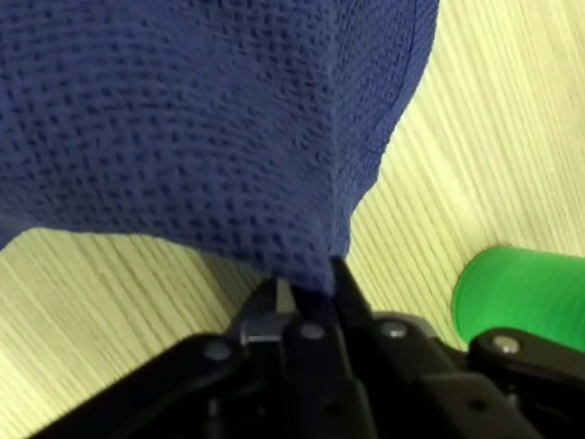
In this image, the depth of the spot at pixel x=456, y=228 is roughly 34.7 centimeters.
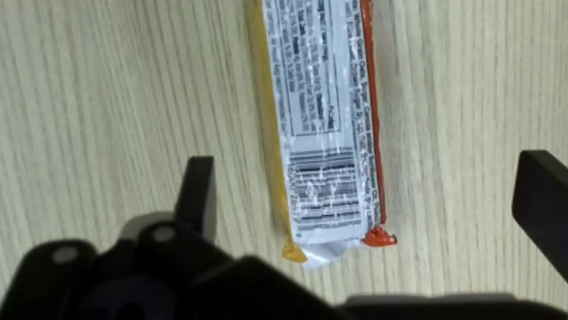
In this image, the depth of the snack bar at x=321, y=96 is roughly 19.9 centimeters.
